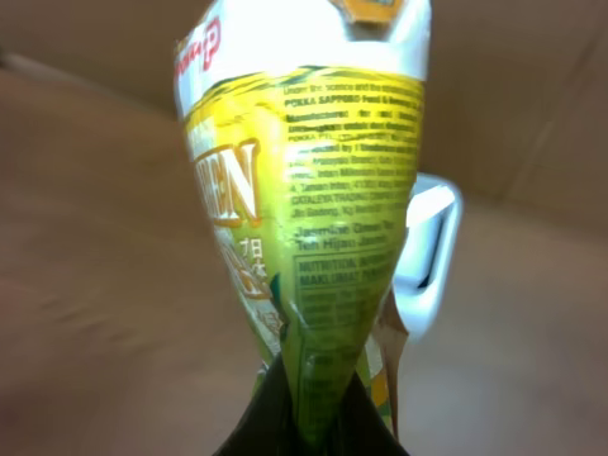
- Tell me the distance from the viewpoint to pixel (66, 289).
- 17.5 inches
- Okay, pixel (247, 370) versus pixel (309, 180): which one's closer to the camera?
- pixel (309, 180)
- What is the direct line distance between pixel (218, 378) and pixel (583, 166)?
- 14.6 inches
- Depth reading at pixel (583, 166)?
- 13.3 inches
